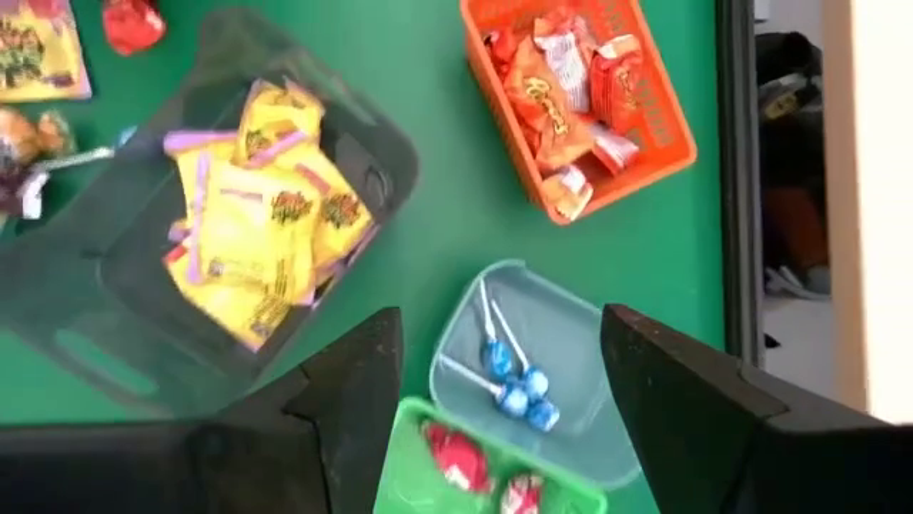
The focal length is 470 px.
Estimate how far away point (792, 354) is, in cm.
93.3
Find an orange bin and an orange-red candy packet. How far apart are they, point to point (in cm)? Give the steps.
Orange bin: pixel (661, 134), depth ≈ 32.2 cm
Orange-red candy packet: pixel (559, 140), depth ≈ 30.1 cm
Difference in the image plane ≈ 7.6 cm
Depth difference = 32.2 − 30.1 = 2.1 cm
Total distance = √(difference in the image plane² + depth difference²) = √(7.6² + 2.1²) = 7.9 cm
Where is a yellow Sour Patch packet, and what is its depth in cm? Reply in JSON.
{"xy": [280, 119], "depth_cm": 27.7}
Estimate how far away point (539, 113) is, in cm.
29.6
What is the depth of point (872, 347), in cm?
37.7
